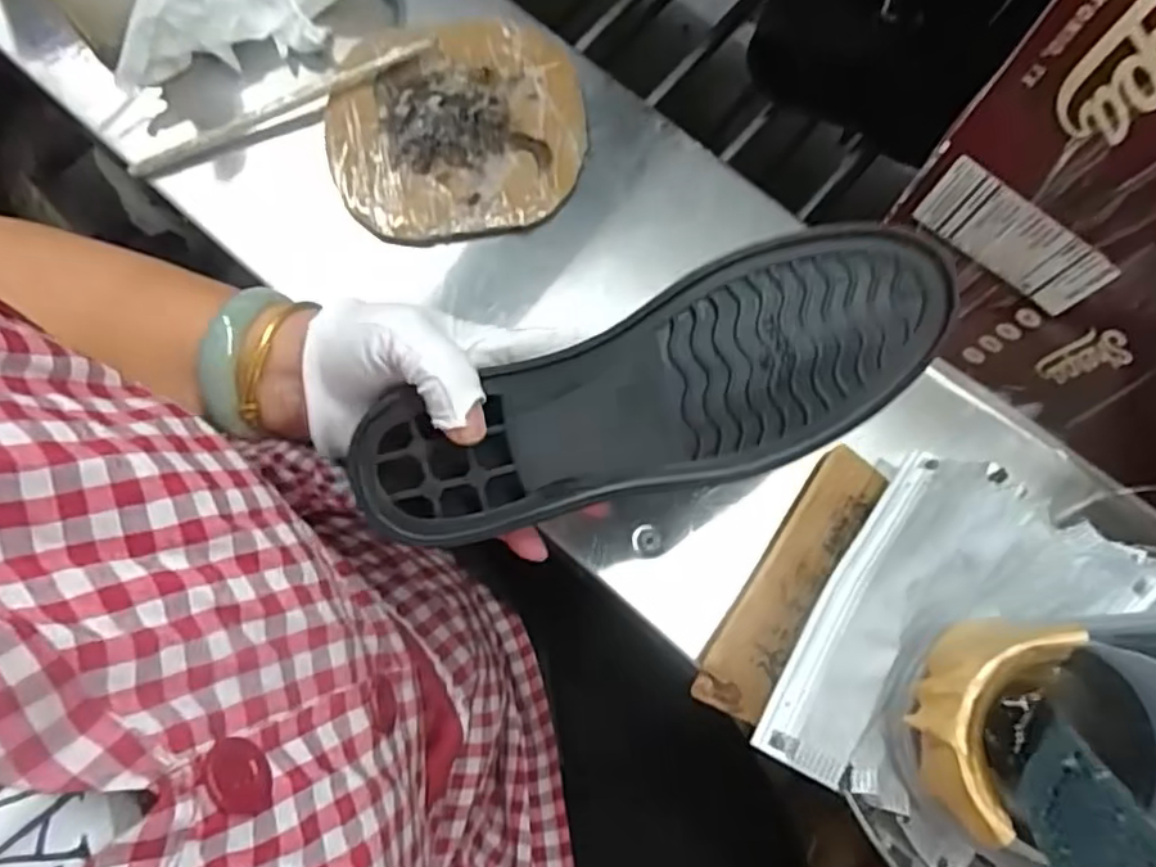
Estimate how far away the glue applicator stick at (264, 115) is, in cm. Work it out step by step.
Edge pixels: (137, 176), (431, 43)
Actual span ≈ 19.5 cm
Apparent span = sqrt((431 - 137)^2 + (176 - 43)^2) = 323 px
Focal length ≈ 790 px
Distance = focal length * actual span / apparent span = 790 * 19.5 / 323 = 47.7 cm
